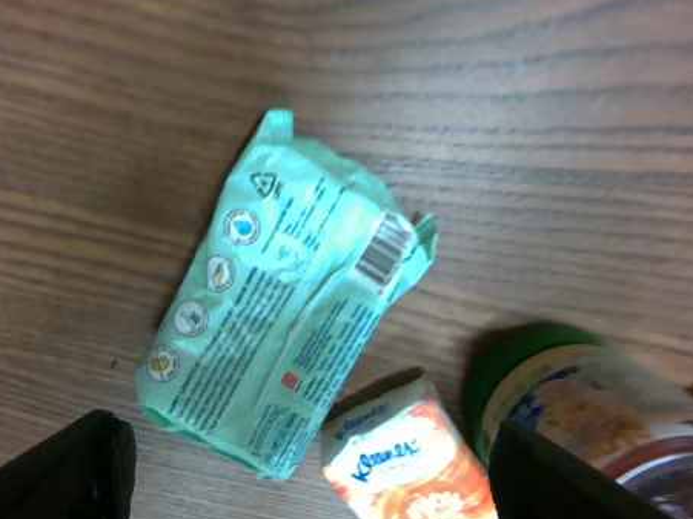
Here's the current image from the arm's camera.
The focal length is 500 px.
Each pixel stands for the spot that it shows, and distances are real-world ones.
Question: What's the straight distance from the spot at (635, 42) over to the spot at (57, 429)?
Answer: 27.7 cm.

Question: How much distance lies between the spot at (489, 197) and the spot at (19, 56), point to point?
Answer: 18.4 cm.

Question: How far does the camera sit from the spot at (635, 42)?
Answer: 18.9 cm.

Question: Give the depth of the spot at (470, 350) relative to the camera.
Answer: 21.1 cm.

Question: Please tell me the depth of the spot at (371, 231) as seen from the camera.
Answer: 17.5 cm.

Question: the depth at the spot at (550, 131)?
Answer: 19.4 cm.

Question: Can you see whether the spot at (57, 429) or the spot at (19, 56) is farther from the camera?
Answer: The spot at (57, 429).

